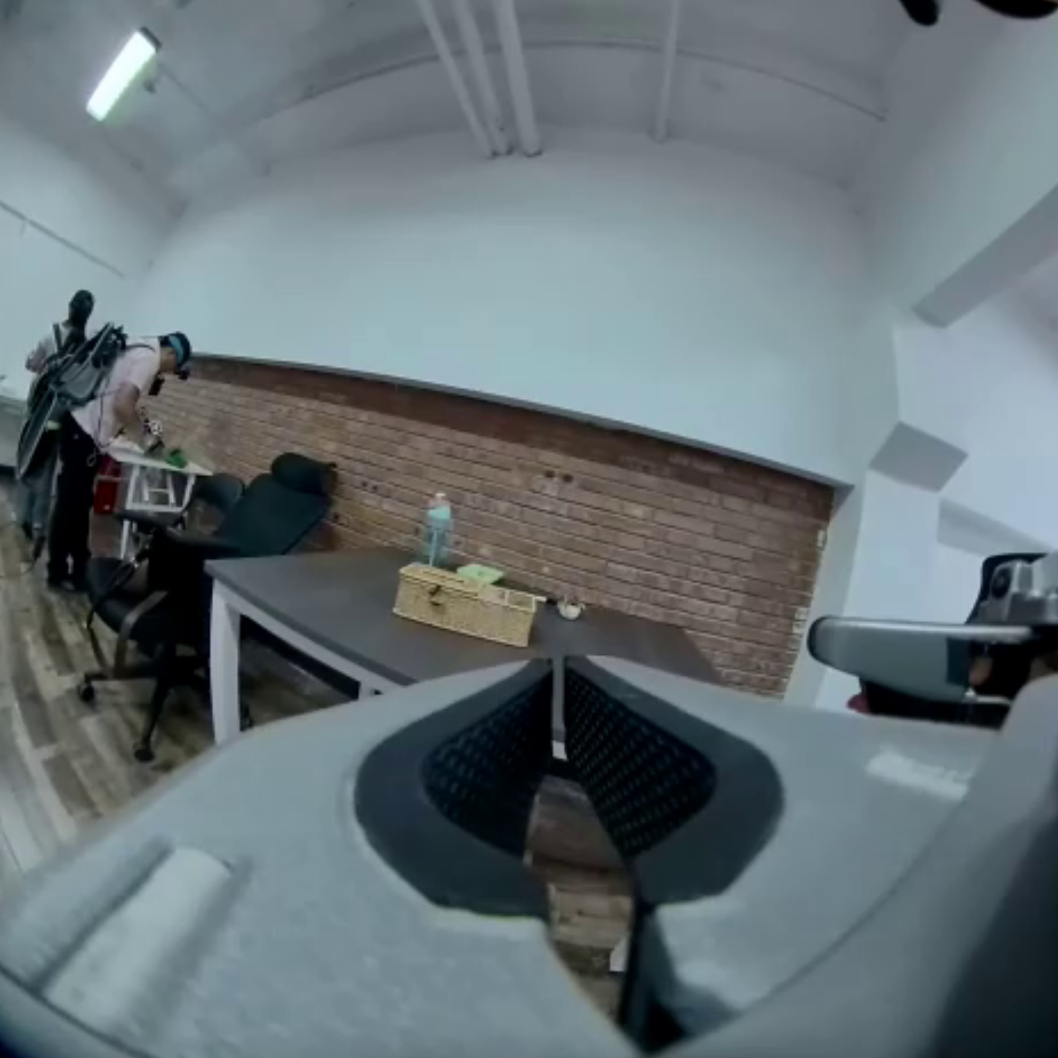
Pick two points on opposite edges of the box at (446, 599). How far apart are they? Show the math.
True size ≈ 31.9 cm
Opposite edges: (397, 586), (534, 624)
Size in the image = √((534 - 397)² + (624 - 586)²) = 142 px
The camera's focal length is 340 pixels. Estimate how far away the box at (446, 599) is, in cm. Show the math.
Depth = focal length × true size / size in the image = 340 × 31.9 / 142 = 76.4 cm
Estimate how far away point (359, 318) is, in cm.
137.2
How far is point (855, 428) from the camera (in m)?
1.128
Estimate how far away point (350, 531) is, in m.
1.413
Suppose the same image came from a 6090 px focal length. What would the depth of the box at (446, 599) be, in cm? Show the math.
Depth = focal length × true size / size in the image = 6090 × 31.9 / 142 = 1368.1 cm
